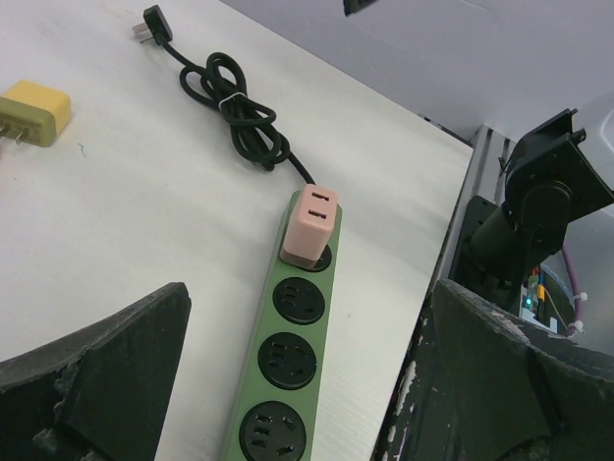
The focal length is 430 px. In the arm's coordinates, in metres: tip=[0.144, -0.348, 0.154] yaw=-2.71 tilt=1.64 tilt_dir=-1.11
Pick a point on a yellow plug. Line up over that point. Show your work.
Yellow plug: at (29, 112)
Where the gripper would land: (243, 414)
Error right in the picture ≈ -0.188 m
Error up in the picture ≈ 0.198 m
Picture right, in the arm's axes = (cos(yaw), sin(yaw)) = (cos(-2.71), sin(-2.71)) = (-0.908, -0.418)
Picture up, in the arm's axes = (-sin(yaw), cos(yaw)) = (0.418, -0.908)
Move = error right * picture right + error up * picture up = -0.188 * (-0.908, -0.418) + 0.198 * (0.418, -0.908) = (0.253, -0.101) m
New position = tip + move = (0.144, -0.348) + (0.253, -0.101) = (0.397, -0.449) m
Distance to move = sqrt(0.253^2 + (-0.101)^2) = 0.272 m
Lined up already (within 0.02 m)? 0.272 >= 0.02, so no
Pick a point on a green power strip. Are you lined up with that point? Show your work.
Green power strip: at (267, 442)
Where the gripper would land: (243, 414)
Error right in the picture ≈ 0.014 m
Error up in the picture ≈ -0.014 m
Picture right, in the arm's axes = (cos(yaw), sin(yaw)) = (cos(-2.71), sin(-2.71)) = (-0.908, -0.418)
Picture up, in the arm's axes = (-sin(yaw), cos(yaw)) = (0.418, -0.908)
Move = error right * picture right + error up * picture up = 0.014 * (-0.908, -0.418) + (-0.014) * (0.418, -0.908) = (-0.019, 0.007) m
New position = tip + move = (0.144, -0.348) + (-0.019, 0.007) = (0.125, -0.341) m
Distance to move = sqrt((-0.019)^2 + 0.007^2) = 0.02025 m
Lined up (within 0.02 m)? 0.02025 >= 0.02, so no
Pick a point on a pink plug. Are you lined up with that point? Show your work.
Pink plug: at (310, 226)
Where the gripper would land: (243, 414)
Error right in the picture ≈ 0.022 m
Error up in the picture ≈ 0.105 m
Picture right, in the arm's axes = (cos(yaw), sin(yaw)) = (cos(-2.71), sin(-2.71)) = (-0.908, -0.418)
Picture up, in the arm's axes = (-sin(yaw), cos(yaw)) = (0.418, -0.908)
Move = error right * picture right + error up * picture up = 0.022 * (-0.908, -0.418) + 0.105 * (0.418, -0.908) = (0.024, -0.105) m
New position = tip + move = (0.144, -0.348) + (0.024, -0.105) = (0.168, -0.453) m
Distance to move = sqrt(0.024^2 + (-0.105)^2) = 0.108 m
Lined up (within 0.02 m)? 0.108 >= 0.02, so no
